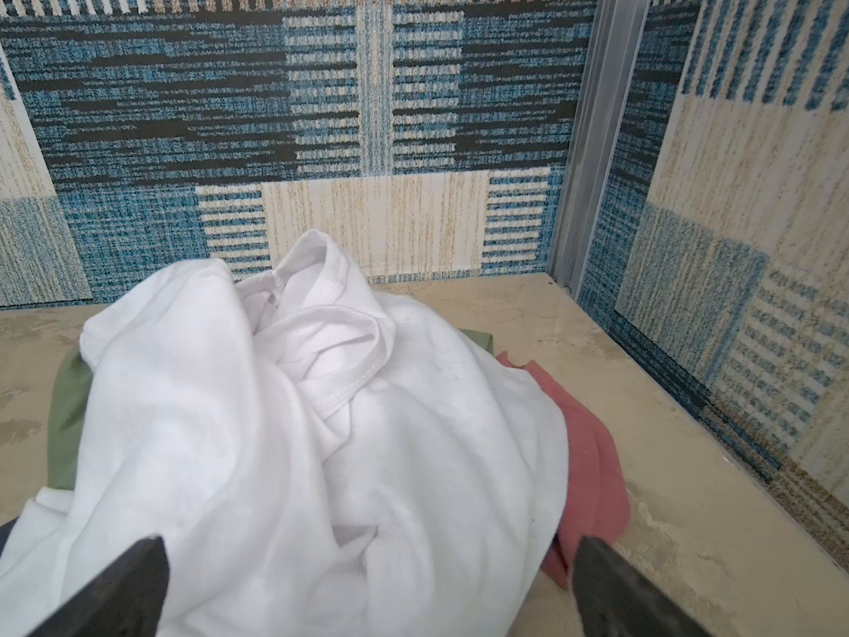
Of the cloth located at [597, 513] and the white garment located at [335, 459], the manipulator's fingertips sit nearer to the white garment.
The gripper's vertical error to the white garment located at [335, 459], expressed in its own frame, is 29 mm down.
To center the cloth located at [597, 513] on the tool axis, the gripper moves 121 mm right and 92 mm down.
